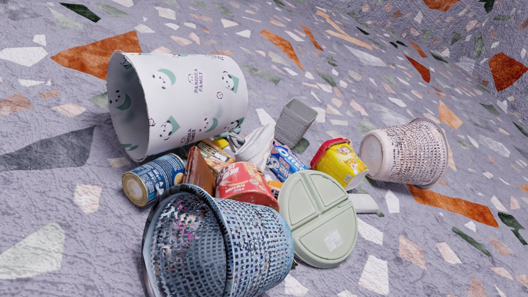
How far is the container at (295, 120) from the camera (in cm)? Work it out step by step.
Endpoints: (305, 104), (280, 143)
Real span: about 13.7 cm
Span in the image = sqrt((305 - 280)^2 + (143 - 104)^2) = 46 px
Focal length: about 380 px
Depth = focal length * real span / span in the image = 380 * 13.7 / 46 = 113.2 cm
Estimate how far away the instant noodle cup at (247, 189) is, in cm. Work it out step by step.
Endpoints: (215, 189), (278, 203)
Real span: about 13.5 cm
Span in the image = sqrt((278 - 215)^2 + (203 - 189)^2) = 65 px
Depth = focal length * real span / span in the image = 380 * 13.5 / 65 = 78.9 cm
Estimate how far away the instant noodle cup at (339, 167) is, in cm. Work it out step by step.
Endpoints: (319, 147), (365, 176)
Real span: about 15.0 cm
Span in the image = sqrt((365 - 319)^2 + (176 - 147)^2) = 54 px
Depth = focal length * real span / span in the image = 380 * 15.0 / 54 = 105.6 cm
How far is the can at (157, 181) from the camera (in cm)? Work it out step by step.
Endpoints: (124, 192), (185, 163)
Real span: about 13.9 cm
Span in the image = sqrt((185 - 124)^2 + (192 - 163)^2) = 68 px
Depth = focal length * real span / span in the image = 380 * 13.9 / 68 = 77.7 cm
